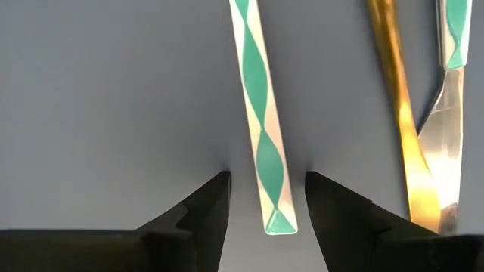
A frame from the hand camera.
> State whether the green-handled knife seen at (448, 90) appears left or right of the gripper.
right
